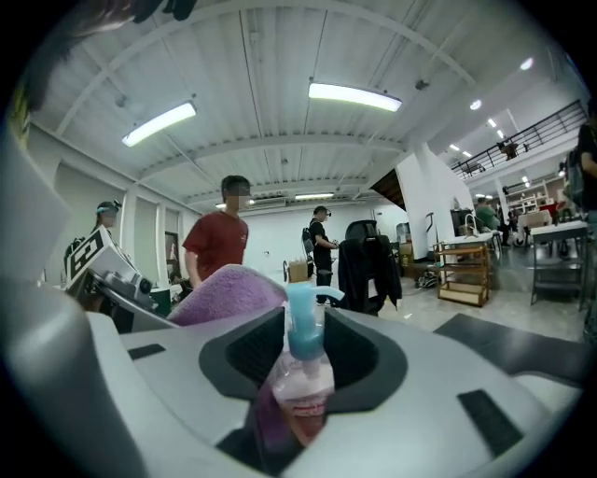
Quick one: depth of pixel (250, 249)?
~176.0 in
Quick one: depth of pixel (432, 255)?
~93.4 in
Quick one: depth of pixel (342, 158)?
~117.0 in
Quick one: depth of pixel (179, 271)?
~137.4 in
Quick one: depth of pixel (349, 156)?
~114.7 in
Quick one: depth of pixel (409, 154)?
~92.9 in
